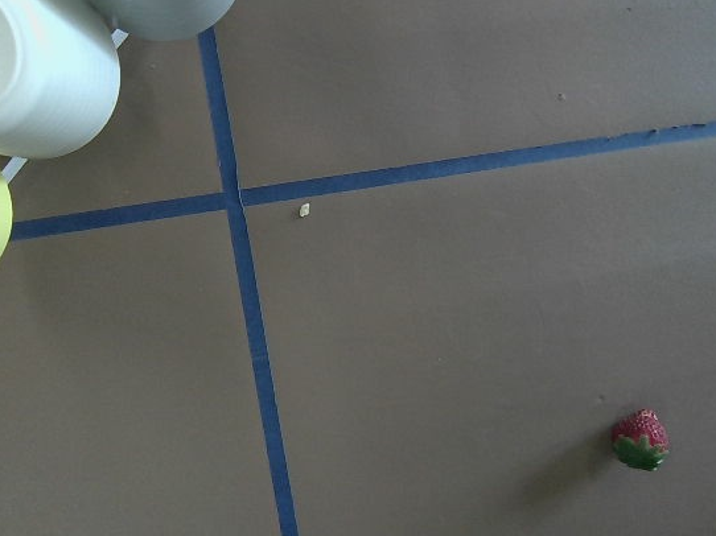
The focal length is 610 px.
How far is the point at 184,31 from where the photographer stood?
258 mm

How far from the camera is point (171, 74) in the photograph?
336 millimetres

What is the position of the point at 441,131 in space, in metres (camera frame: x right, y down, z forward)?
(0.050, -0.081, 0.363)

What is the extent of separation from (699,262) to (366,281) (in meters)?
0.218

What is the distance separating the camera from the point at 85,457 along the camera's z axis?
34.3cm

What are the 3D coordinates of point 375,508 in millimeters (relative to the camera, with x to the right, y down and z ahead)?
(11, 145, 372)

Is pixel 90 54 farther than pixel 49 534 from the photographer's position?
No

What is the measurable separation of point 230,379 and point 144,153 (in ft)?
0.444

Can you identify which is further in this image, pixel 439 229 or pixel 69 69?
pixel 439 229

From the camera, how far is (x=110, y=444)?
1.130 ft

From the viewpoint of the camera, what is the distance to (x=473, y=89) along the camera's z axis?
364 millimetres

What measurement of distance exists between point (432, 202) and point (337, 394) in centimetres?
12.6

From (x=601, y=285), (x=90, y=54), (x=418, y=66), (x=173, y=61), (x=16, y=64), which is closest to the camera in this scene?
(x=16, y=64)

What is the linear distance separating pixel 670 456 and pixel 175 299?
32.8cm

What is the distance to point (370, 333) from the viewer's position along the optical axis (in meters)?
0.364

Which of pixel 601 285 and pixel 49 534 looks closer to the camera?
pixel 49 534

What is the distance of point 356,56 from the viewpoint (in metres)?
0.351

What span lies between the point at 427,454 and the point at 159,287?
18.7 cm

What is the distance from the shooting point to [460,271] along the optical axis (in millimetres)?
370

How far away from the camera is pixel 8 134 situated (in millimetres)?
196

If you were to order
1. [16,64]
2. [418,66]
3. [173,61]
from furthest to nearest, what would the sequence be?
[418,66]
[173,61]
[16,64]

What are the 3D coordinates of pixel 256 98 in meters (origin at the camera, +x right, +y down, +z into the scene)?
(-0.057, -0.096, 0.344)

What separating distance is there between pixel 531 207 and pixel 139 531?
297mm
